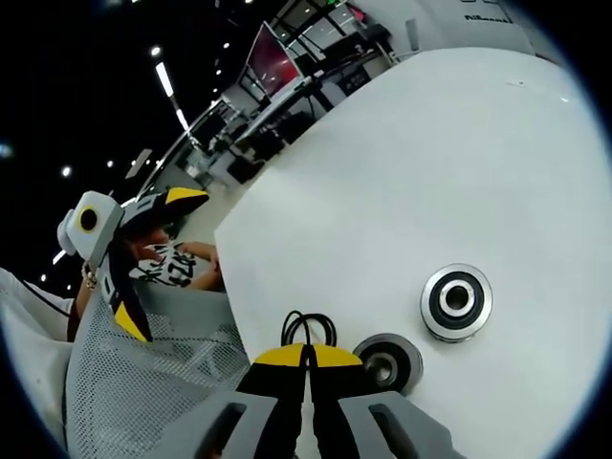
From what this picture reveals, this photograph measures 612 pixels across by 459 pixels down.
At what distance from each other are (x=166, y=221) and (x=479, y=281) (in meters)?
0.26

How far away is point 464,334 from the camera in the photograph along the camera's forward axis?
0.07 metres

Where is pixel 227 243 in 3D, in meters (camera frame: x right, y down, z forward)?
(-0.152, 0.000, 0.356)

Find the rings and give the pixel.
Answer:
(308, 328)

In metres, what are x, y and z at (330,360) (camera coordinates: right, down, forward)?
(0.010, 0.053, 0.080)

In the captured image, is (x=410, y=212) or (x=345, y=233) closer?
(x=410, y=212)

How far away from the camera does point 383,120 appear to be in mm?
268

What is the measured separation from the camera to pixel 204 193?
16.7 cm

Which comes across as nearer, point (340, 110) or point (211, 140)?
point (340, 110)

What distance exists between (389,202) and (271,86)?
2.360ft

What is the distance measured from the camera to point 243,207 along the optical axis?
41.0cm

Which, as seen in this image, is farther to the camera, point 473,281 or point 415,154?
point 415,154

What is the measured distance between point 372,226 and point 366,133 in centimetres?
19.3

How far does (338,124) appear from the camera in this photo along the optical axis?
0.37m

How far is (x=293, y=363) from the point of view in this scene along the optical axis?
7.7cm

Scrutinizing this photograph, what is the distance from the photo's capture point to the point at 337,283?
15.8cm

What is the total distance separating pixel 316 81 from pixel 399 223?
24.92 inches

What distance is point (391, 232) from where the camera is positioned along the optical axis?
15.1 centimetres
